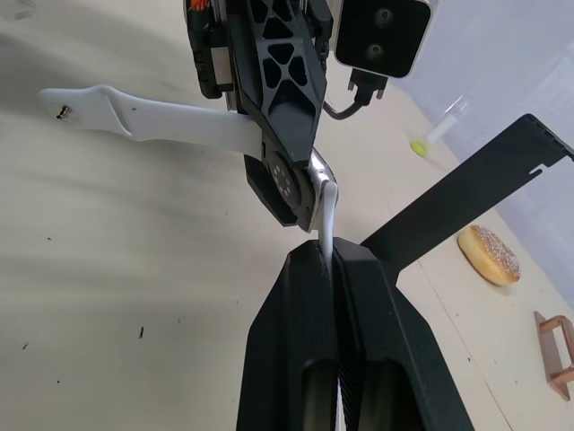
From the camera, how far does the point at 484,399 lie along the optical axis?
0.294 metres

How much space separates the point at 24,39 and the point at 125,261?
186 mm

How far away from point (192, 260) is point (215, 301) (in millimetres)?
28

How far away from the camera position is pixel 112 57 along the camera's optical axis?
288 millimetres

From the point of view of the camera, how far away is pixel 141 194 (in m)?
0.217

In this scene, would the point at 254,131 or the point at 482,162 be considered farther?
the point at 482,162

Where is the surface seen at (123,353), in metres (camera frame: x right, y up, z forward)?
(-0.073, -0.062, 0.157)

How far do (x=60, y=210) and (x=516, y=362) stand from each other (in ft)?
1.432

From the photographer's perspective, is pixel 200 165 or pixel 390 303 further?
pixel 200 165

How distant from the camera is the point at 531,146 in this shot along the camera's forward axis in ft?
0.712

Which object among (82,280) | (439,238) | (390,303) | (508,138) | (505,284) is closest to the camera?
(390,303)

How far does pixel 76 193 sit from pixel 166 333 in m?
0.092

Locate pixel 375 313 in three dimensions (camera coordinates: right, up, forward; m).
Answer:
(0.016, -0.018, 0.065)

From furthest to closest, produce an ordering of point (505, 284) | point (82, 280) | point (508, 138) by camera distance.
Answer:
1. point (505, 284)
2. point (508, 138)
3. point (82, 280)

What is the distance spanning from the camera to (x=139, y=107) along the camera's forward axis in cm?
11.9

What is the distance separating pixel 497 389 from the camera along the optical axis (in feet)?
1.033

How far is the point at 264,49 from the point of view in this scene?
116 mm

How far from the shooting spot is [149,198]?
0.718 ft

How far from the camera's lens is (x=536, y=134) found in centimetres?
21.2

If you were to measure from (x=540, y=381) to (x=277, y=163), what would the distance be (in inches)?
16.62

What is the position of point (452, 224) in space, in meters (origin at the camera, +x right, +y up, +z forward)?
(0.128, -0.008, 0.271)

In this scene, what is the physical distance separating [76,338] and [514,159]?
26.5cm

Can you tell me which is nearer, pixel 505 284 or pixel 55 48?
pixel 55 48
